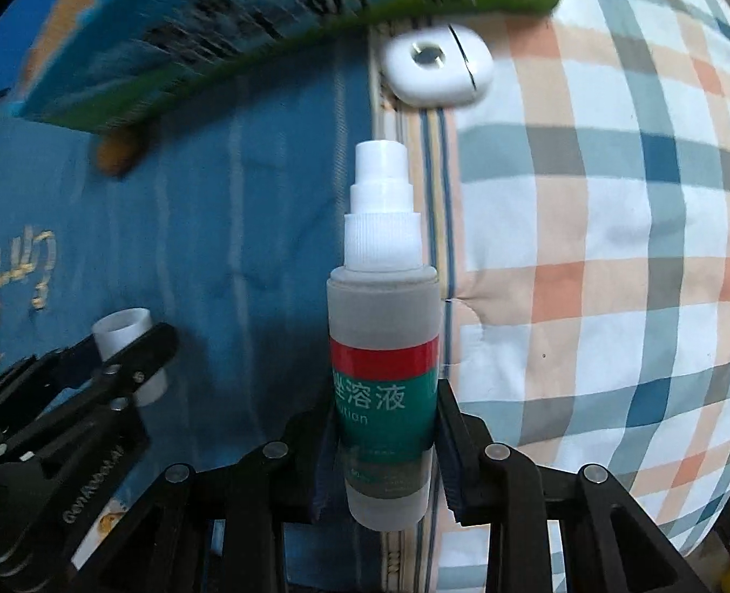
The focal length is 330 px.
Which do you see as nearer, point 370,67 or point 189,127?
point 370,67

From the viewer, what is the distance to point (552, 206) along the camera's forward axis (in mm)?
128

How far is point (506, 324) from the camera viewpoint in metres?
0.140

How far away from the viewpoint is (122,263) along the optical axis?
189 mm

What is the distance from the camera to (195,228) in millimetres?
171

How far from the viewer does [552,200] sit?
5.02 inches

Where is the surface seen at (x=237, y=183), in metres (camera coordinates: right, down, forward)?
(-0.068, -0.060, 0.161)

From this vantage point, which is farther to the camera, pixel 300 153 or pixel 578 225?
pixel 300 153

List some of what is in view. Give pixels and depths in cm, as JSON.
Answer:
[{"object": "checked cloth", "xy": [630, 258], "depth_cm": 12.1}, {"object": "spray bottle", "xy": [382, 345], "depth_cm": 8.5}]

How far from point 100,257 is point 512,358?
0.930 feet

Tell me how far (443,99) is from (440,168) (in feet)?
0.112

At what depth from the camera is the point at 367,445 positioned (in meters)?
0.094

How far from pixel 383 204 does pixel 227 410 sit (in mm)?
159

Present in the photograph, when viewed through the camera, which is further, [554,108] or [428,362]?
[554,108]

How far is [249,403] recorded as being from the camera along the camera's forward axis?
176 mm

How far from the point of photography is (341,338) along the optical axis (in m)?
0.091

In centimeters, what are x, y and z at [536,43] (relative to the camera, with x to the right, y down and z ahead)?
(8.5, -13.0, 11.6)

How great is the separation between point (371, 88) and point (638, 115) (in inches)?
5.53
